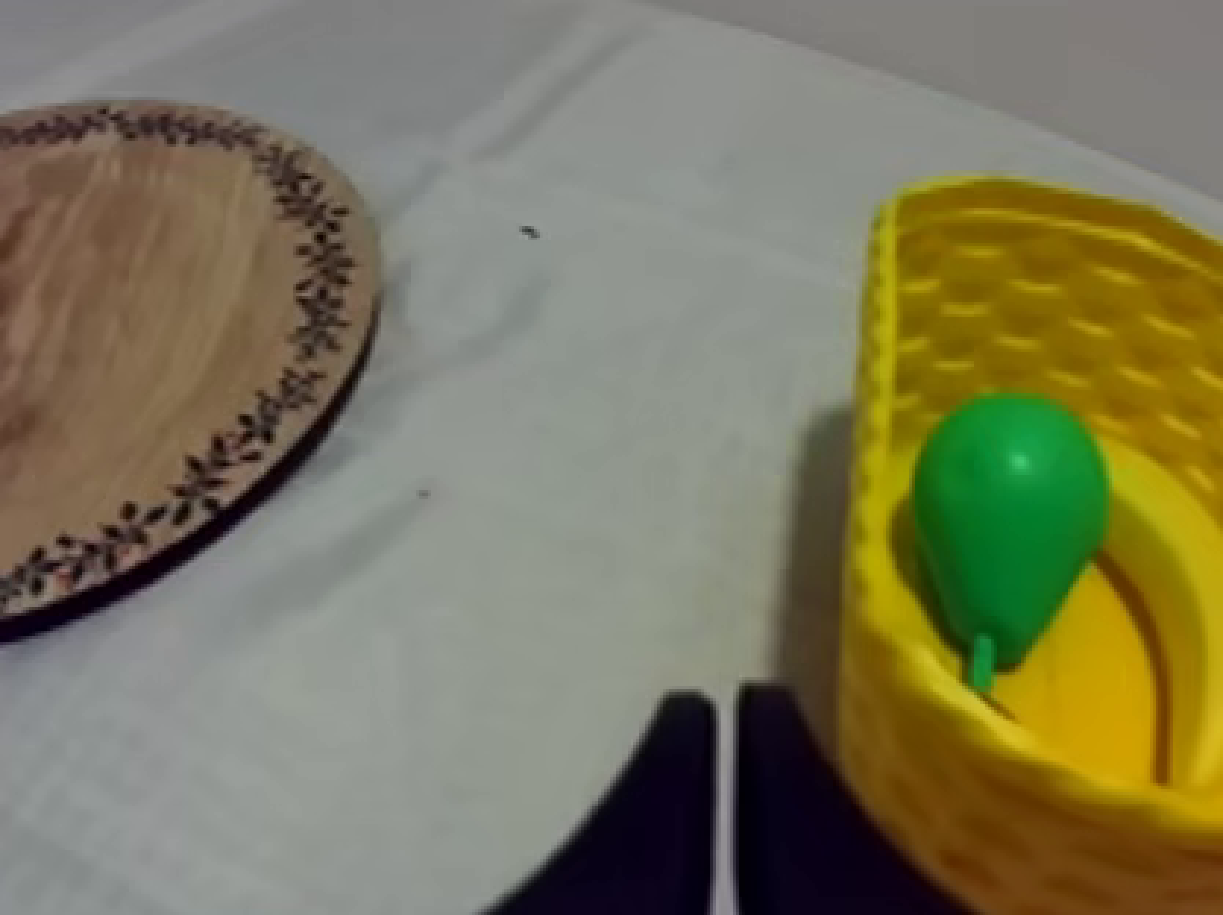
**Would the green pear have to shift right in the image to move horizontally toward the banana?**
yes

**If the green pear were pushed to the right in the image, would it end up nearer the photo's centre?**
no

**With pixel x increasing to the right, is the banana's x-coordinate minus the image centre's x positive or negative?**
positive

